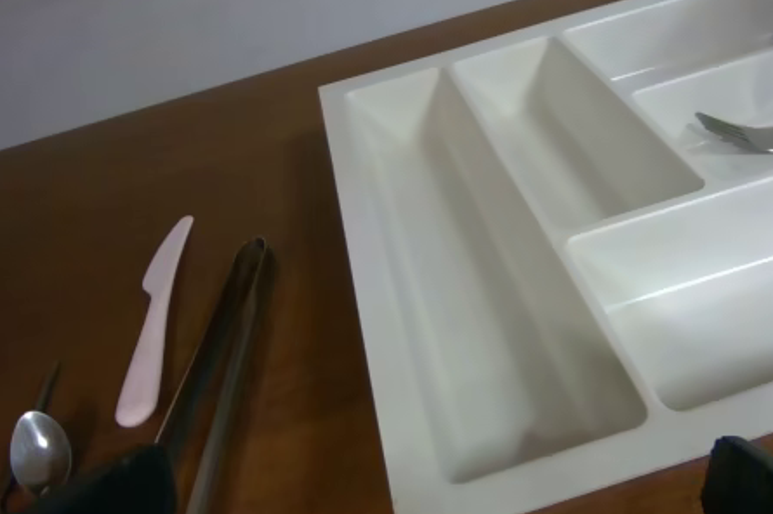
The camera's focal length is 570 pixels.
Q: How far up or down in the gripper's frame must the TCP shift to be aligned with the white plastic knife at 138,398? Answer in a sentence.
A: It's 0.116 m down in the gripper's frame.
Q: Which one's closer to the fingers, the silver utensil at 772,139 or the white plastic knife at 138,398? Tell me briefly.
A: Looks like the white plastic knife.
